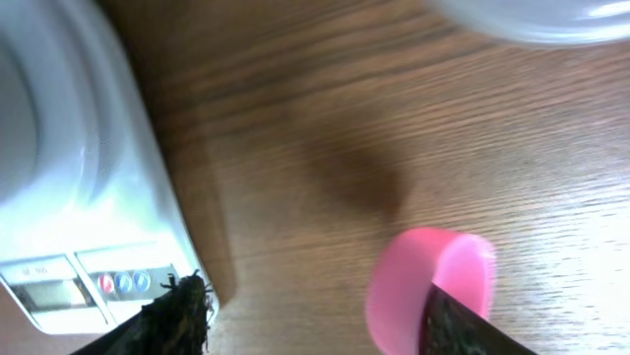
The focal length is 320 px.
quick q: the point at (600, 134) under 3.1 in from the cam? Nope.
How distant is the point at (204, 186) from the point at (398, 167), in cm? 10.5 cm.
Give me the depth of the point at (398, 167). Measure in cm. 14.8 cm.
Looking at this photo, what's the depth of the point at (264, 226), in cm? 17.5 cm.
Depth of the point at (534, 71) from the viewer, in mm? 125 mm.
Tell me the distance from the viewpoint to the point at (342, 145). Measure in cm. 15.2 cm.
